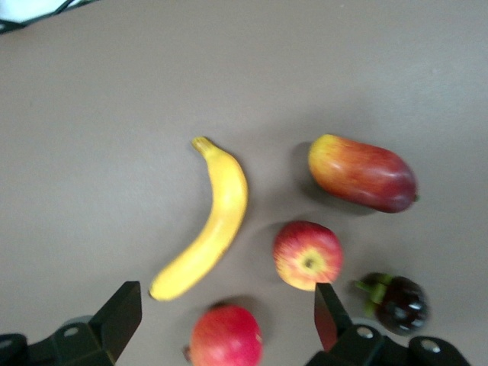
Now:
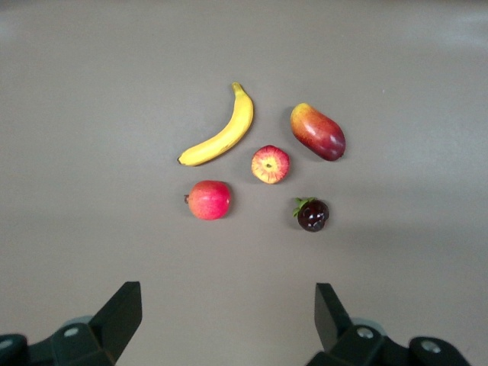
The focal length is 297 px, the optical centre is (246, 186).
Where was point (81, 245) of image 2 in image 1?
out of view
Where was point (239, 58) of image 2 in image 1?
[190, 96]
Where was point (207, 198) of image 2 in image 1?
[224, 351]
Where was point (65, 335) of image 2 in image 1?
on the gripper
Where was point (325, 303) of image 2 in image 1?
on the gripper
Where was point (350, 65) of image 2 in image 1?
[367, 50]
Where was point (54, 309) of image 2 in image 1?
out of view
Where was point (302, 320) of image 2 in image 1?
out of view
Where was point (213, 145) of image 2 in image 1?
[200, 254]
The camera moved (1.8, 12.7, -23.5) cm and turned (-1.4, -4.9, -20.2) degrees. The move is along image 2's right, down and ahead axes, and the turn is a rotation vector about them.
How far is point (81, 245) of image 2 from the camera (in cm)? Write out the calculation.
In image 1: out of view, so can't triangulate
Estimated depth: about 64.8 cm
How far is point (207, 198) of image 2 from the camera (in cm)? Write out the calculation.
In image 1: (224, 351)
Lens distortion: small
Without the rotation = (224, 351) rotated by (1.4, 4.9, 20.2) degrees = (196, 327)
Parallax in y = 327 - 198 = 129 px
Pixels from centre = 327 - 186 = 141 px
Depth = (focal length * move down - pixels from centre * move ahead) / parallax = (297 * 12.7 - 141 * (-23.5)) / 129 = (3771.9 - (-3313.5)) / 129 = 7085.4 / 129 = 54.9 cm
